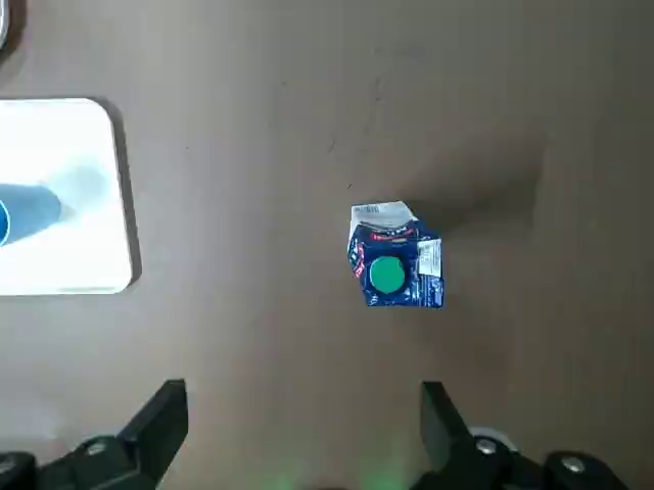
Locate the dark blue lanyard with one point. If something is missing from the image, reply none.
none
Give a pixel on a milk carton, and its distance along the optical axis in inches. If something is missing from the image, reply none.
[395, 267], 14.4 inches
